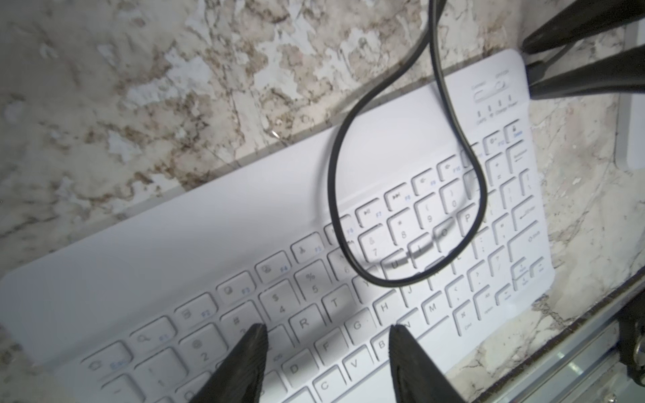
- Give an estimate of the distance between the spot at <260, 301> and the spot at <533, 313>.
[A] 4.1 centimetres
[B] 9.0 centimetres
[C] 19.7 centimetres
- C
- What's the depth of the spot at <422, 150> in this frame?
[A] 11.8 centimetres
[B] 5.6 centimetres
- A
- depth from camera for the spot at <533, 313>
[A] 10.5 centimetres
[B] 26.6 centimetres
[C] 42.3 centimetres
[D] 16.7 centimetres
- D
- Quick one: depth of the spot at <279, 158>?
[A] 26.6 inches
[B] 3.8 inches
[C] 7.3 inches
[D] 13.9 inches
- B
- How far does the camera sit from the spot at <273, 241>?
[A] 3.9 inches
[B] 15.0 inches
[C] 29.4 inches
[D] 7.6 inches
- A
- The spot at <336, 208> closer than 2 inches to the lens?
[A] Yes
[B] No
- B
